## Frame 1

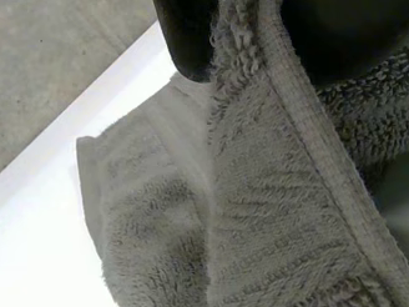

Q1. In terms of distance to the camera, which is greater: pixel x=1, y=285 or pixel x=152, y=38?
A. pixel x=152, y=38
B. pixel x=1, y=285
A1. A.

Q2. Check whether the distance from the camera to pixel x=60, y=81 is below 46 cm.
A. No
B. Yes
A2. A.

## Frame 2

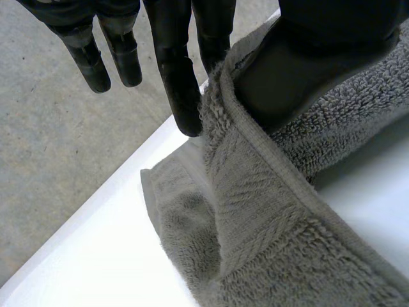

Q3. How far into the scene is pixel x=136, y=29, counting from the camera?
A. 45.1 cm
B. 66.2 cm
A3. B.

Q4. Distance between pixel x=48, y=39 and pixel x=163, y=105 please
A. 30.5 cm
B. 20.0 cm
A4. A.

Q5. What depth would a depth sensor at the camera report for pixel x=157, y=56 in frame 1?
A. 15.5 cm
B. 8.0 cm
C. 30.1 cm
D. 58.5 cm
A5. D.

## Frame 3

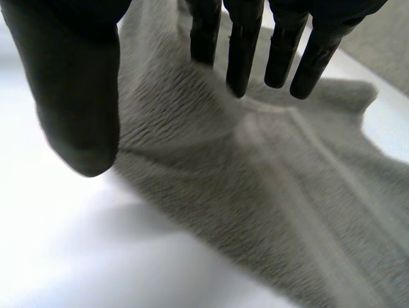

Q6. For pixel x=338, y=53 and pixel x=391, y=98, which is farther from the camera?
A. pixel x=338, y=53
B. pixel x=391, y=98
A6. A.

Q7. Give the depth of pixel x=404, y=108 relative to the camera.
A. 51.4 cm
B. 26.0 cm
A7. A.

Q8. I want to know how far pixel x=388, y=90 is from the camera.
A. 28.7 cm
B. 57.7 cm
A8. B.

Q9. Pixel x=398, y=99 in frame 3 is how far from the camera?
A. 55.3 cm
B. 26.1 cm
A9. A.

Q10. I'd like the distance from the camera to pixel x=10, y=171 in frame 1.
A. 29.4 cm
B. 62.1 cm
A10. B.

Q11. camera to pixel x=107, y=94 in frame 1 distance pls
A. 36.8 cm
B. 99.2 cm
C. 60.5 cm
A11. C.

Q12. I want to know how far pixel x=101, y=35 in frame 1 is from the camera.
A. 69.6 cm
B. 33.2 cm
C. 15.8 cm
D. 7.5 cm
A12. A.

